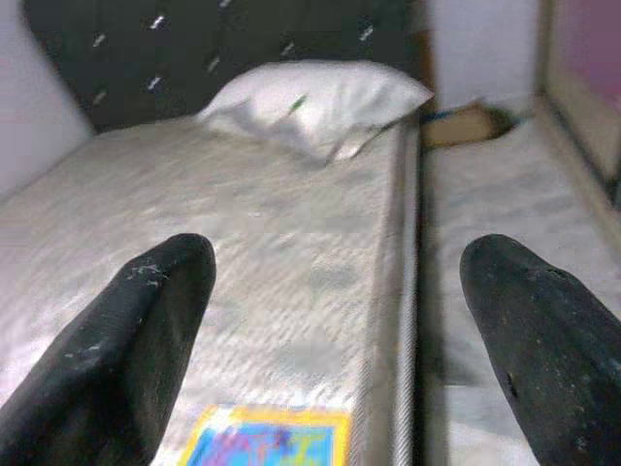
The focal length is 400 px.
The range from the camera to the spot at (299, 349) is 0.51m.
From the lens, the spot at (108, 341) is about 0.06m away.
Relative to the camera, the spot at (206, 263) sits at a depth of 0.10m.
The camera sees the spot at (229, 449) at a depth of 0.42m.
